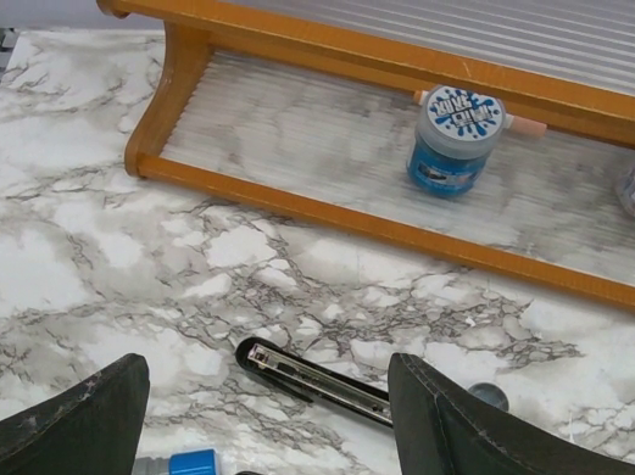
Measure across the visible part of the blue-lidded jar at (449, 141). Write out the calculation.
Real span ≈ 6.0 cm
Opposite edges: (416, 133), (490, 153)
Span in the image = √((490 - 416)² + (153 - 133)²) = 77 px
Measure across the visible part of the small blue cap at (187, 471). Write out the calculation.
Real span ≈ 3.2 cm
Opposite edges: (170, 474), (217, 468)
Span in the image = √((217 - 170)² + (474 - 468)²) = 47 px
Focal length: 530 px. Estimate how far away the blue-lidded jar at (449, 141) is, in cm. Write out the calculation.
Depth = focal length × real span / span in the image = 530 × 6.0 / 77 = 41.3 cm
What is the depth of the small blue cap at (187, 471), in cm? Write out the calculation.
Depth = focal length × real span / span in the image = 530 × 3.2 / 47 = 36.1 cm
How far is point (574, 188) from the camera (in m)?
0.48
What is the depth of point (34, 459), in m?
0.08
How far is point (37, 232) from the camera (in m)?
0.46
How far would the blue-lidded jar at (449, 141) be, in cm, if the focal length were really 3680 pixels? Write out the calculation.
Depth = focal length × real span / span in the image = 3680 × 6.0 / 77 = 286.8 cm
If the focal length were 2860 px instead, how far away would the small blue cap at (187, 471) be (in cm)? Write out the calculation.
Depth = focal length × real span / span in the image = 2860 × 3.2 / 47 = 194.7 cm
